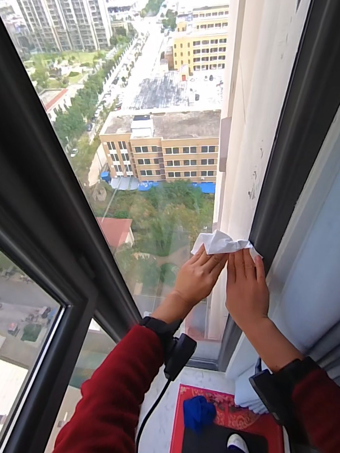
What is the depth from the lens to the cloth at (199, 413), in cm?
115.9
